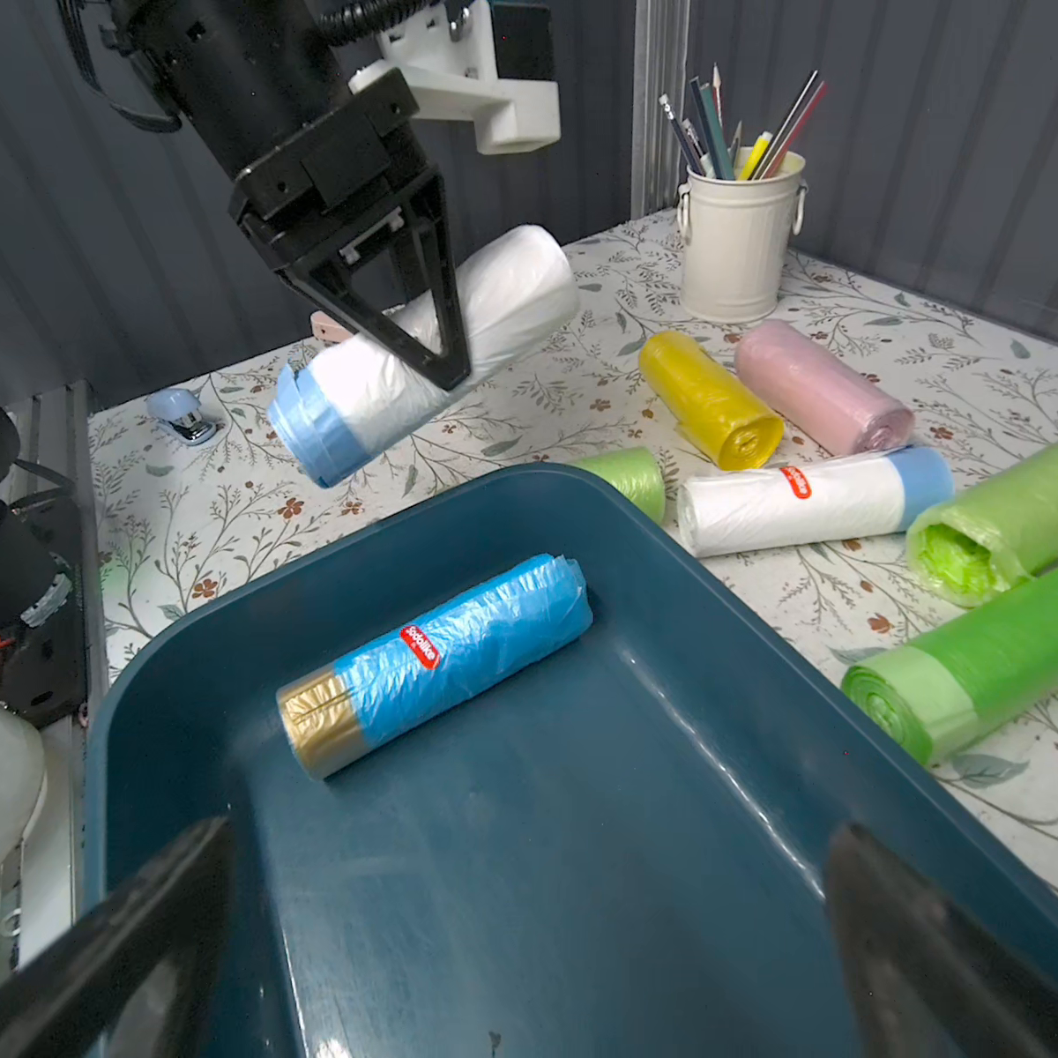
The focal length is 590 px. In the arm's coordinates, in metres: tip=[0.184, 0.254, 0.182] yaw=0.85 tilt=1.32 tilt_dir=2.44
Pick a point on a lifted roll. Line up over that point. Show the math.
Lifted roll: pixel (500, 306)
Where the gripper would land: below the picture
Error right in the picture ≈ -0.018 m
Error up in the picture ≈ 0.214 m
Picture right, in the arm's axes = (cos(yaw), sin(yaw)) = (cos(0.85), sin(0.85)) = (0.660, 0.751)
Picture up, in the arm's axes = (-sin(yaw), cos(yaw)) = (-0.751, 0.660)
Move = error right * picture right + error up * picture up = -0.018 * (0.660, 0.751) + 0.214 * (-0.751, 0.660) = (-0.173, 0.128) m
New position = tip + move = (0.184, 0.254) + (-0.173, 0.128) = (0.011, 0.382) m
Length of the move = sqrt((-0.173)^2 + 0.128^2) = 0.215 m
Lined up to begin with (within 0.02 m)? 0.215 >= 0.02, so no
